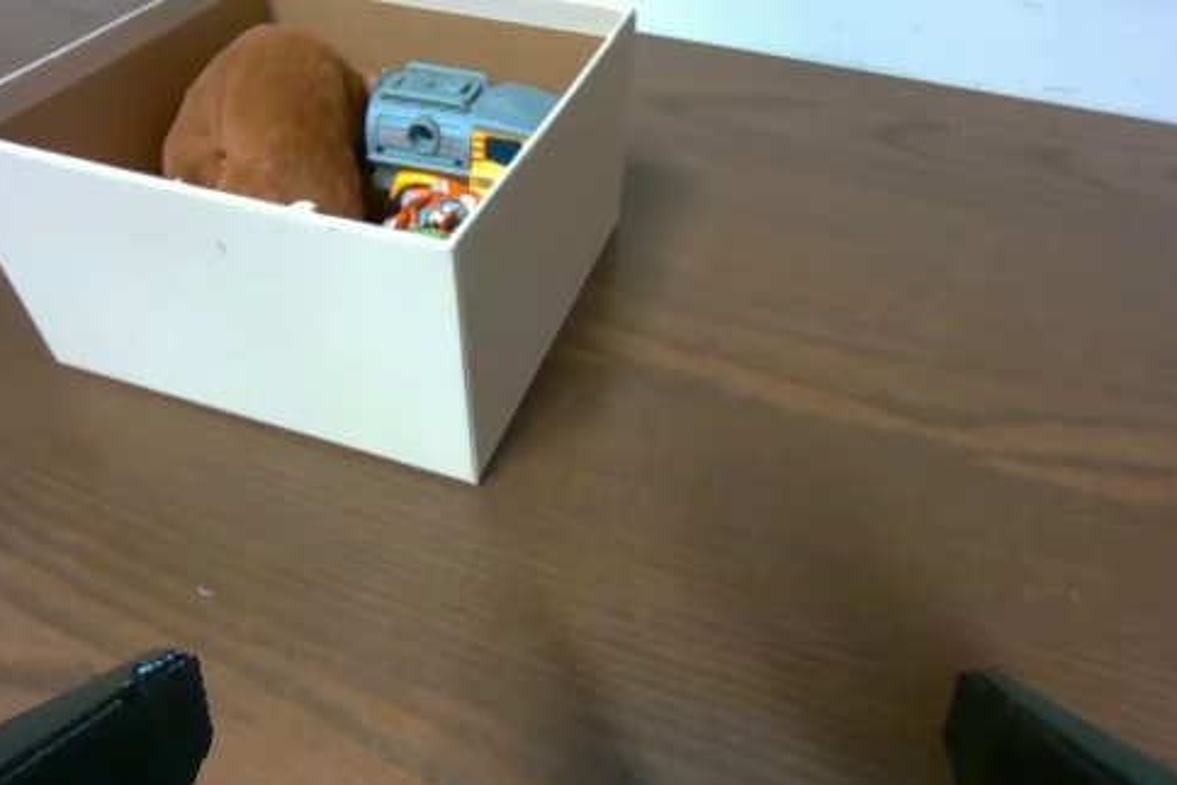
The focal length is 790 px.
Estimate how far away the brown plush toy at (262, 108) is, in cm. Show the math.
True size ≈ 7.0 cm
Edges: (188, 92), (361, 131)
Size in pixels = √((361 − 188)² + (131 − 92)²) = 177 px
Depth = focal length × true size ÷ size in pixels = 790 × 7.0 ÷ 177 = 31.2 cm
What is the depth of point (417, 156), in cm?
34.0
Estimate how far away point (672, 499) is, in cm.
28.2
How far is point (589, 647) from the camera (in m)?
0.243
